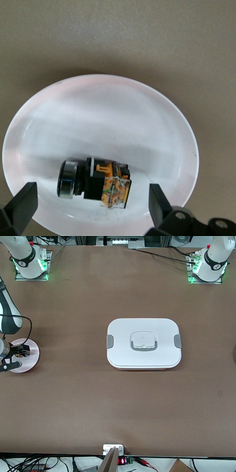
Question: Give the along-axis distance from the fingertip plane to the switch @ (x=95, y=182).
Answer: About 0.8 centimetres.

